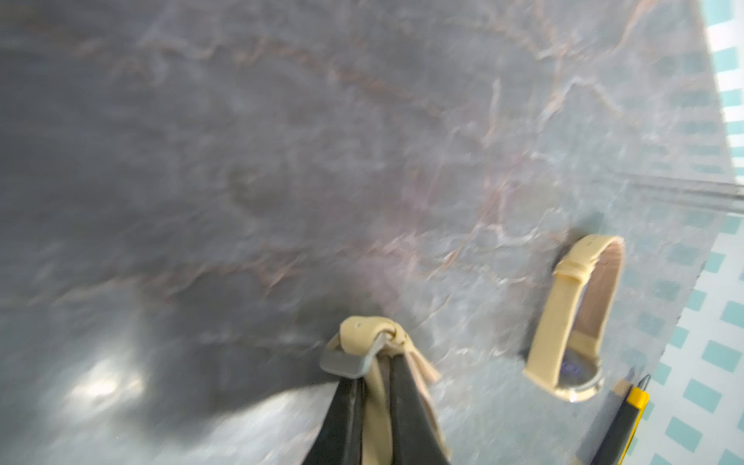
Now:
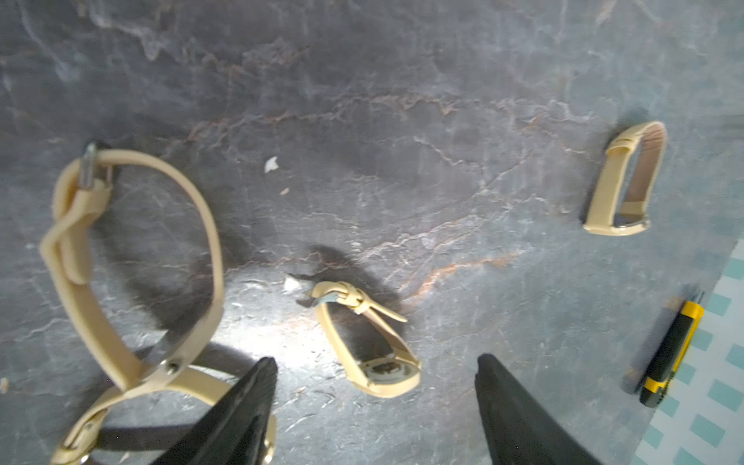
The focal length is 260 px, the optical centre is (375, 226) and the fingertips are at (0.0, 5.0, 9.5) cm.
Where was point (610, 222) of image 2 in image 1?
[555, 381]
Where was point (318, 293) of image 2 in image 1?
out of view
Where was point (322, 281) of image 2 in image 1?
out of view
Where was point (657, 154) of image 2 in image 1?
[614, 274]
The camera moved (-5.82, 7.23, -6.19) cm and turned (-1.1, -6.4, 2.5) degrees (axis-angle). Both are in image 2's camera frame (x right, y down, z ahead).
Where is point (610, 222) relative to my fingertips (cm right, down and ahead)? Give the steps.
Match in image 1: (555, 381)
Lens distortion: small
Corrected for the turn = (555, 381) rotated by (1.1, 6.4, -2.5) degrees = (607, 379)
Parallax in y = 379 - 222 = 157 px
Pixels from centre = 379 - 226 = 153 px
Depth = (focal length * move down - pixels from centre * move ahead) / parallax = (260 * 7.23 - 153 * (-6.19)) / 157 = (1879.8 - (-947.07)) / 157 = 2826.87 / 157 = 18.0 cm
Right of the camera = (x - centre x) * depth / focal length = (610 - 375) * 18.0 / 260 = 16.3 cm
Down from the camera = (y - centre y) * depth / focal length = (222 - 226) * 18.0 / 260 = -0.3 cm
From the fingertips = (right, down, depth) - fingertips = (16.3, -0.3, 18.0) - (0.0, 5.0, 9.5) = (16.3, -5.3, 8.5) cm
Would the fingertips close on that exact spot? no
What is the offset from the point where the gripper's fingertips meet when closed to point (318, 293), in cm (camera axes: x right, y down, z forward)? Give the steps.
Match in image 1: out of view, so can't triangulate
Estimated depth: about 12.5 cm
Right of the camera = (x - centre x) * depth / focal length = (318 - 375) * 12.5 / 260 = -2.7 cm
Down from the camera = (y - centre y) * depth / focal length = (293 - 226) * 12.5 / 260 = 3.2 cm
From the fingertips = (right, down, depth) - fingertips = (-2.7, 3.2, 12.5) - (0.0, 5.0, 9.5) = (-2.7, -1.8, 3.0) cm
Would the fingertips close on that exact spot? no
